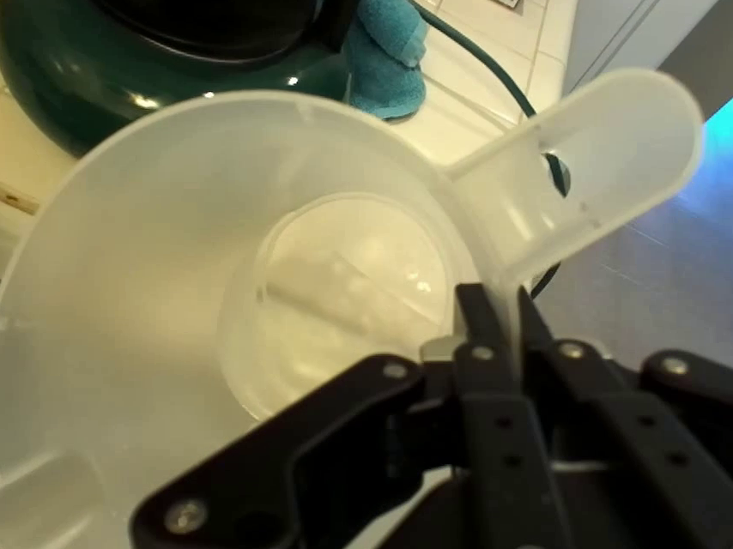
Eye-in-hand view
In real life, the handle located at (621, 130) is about 0.059 metres long.
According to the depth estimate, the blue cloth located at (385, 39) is 0.461 metres from the camera.
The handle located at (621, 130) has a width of 0.034 metres.
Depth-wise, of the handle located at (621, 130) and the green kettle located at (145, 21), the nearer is the handle.
